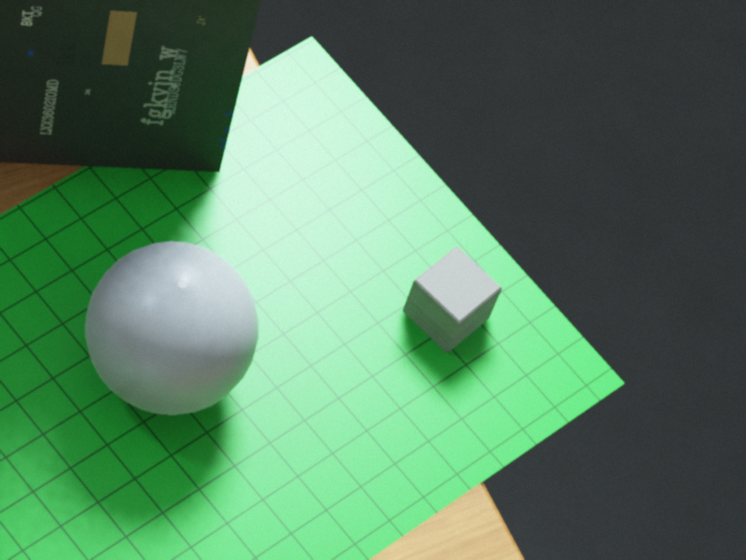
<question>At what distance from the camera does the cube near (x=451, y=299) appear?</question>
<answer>1.091 m</answer>
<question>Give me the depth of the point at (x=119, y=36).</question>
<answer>1.046 m</answer>
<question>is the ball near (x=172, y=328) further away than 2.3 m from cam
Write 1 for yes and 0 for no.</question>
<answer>0</answer>
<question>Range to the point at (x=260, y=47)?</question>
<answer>2.249 m</answer>
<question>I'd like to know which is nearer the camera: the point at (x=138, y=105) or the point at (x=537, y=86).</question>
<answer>the point at (x=138, y=105)</answer>
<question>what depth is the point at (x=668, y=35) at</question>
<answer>2.332 m</answer>
